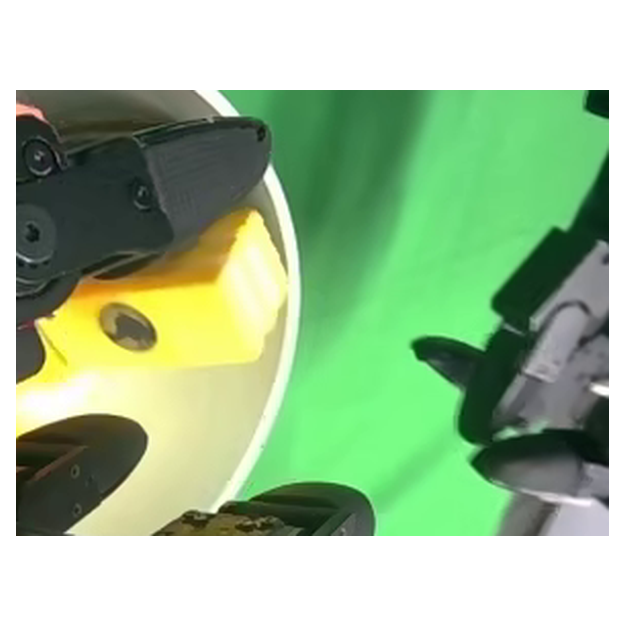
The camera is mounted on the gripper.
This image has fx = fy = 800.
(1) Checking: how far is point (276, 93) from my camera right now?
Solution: about 33.4 cm
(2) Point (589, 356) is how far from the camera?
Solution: about 30.5 cm
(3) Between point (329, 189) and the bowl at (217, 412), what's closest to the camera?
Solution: the bowl at (217, 412)
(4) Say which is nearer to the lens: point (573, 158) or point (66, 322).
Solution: point (66, 322)
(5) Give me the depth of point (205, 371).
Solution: about 26.9 cm
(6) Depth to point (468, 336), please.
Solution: about 52.5 cm
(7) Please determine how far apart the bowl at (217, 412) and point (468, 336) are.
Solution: about 29.0 cm
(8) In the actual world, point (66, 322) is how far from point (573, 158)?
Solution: about 38.8 cm
